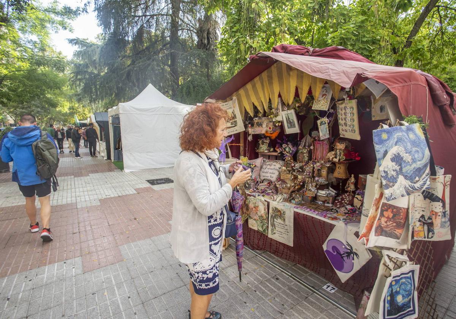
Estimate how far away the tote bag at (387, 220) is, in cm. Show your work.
Edge pixels: (383, 197), (383, 247)
Actual span ~ 31.7 cm
Apparent span = 247 - 197 = 50 px
Focal length ~ 220 px
Distance from the camera = focal length * actual span / apparent span = 220 * 31.7 / 50 = 139.5 cm
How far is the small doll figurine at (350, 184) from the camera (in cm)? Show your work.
Edge pixels: (351, 174), (351, 192)
Actual span ~ 19.8 cm
Apparent span = 192 - 174 = 18 px
Distance from the camera = focal length * actual span / apparent span = 220 * 19.8 / 18 = 242.0 cm
